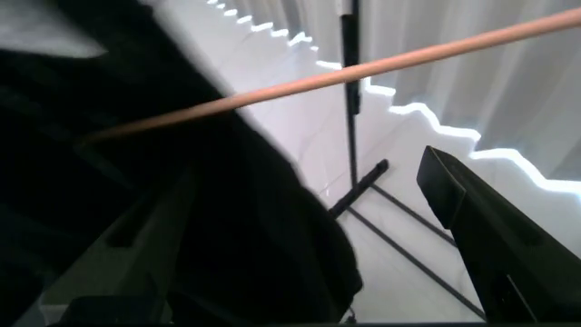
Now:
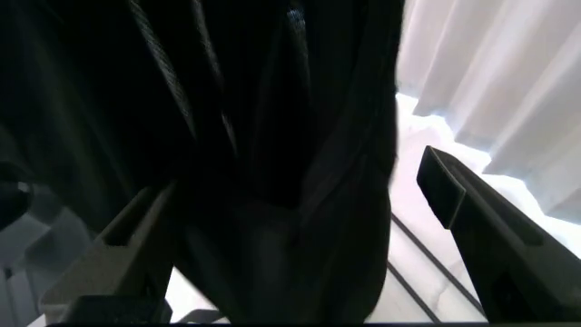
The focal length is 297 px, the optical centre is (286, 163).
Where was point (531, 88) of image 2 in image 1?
[500, 60]
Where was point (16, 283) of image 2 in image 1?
out of view
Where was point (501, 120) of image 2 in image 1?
[480, 95]
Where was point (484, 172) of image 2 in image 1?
[476, 149]
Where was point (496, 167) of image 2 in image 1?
[487, 142]
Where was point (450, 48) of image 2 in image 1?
[415, 37]
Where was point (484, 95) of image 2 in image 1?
[458, 75]
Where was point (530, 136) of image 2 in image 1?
[511, 106]
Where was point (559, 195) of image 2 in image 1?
[553, 157]
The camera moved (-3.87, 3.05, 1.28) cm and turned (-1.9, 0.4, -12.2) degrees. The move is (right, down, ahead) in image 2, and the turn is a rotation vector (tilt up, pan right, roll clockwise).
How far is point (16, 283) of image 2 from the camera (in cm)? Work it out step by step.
In image 1: out of view, so can't triangulate
Depth by eye: about 28.9 cm
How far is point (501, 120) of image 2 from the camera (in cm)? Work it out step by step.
In image 1: (480, 95)
Lens distortion: small
Without the rotation = (480, 95) rotated by (1.9, -0.4, 12.2) degrees = (489, 128)
Shift in x = 489 - 501 = -12 px
Pixels from centre = 489 - 286 = 203 px
Depth = (focal length * move right - pixels from centre * move ahead) / shift = (297 * (-3.87) - 203 * 1.28) / (-12) = (-1149.39 - 259.84) / (-12) = -1409.23 / (-12) = 117.4 cm
